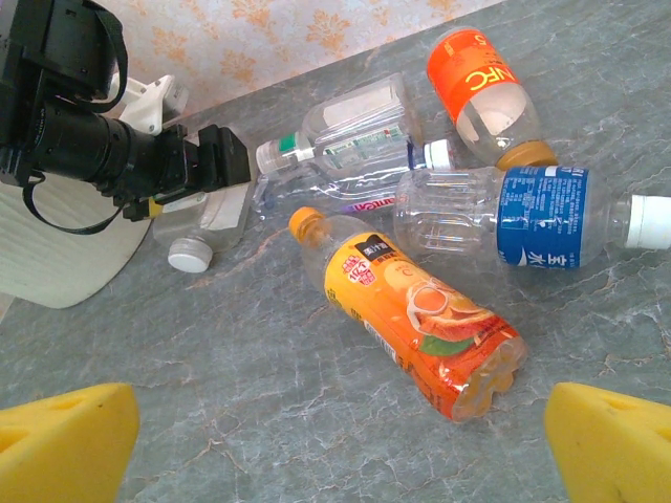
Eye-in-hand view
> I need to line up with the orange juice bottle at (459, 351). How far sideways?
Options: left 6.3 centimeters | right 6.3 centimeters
right 6.3 centimeters
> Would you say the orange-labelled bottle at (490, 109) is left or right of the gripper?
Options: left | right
right
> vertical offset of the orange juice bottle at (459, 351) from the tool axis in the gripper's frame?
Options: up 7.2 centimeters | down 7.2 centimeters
down 7.2 centimeters
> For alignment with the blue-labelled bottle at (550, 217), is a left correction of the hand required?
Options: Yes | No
No
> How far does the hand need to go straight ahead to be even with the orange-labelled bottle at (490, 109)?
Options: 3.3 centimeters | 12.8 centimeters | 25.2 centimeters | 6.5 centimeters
25.2 centimeters
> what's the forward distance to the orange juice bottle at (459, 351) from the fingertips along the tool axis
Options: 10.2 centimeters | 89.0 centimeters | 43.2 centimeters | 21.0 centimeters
10.2 centimeters
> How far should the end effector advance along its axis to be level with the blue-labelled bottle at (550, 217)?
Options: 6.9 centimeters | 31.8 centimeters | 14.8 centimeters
14.8 centimeters
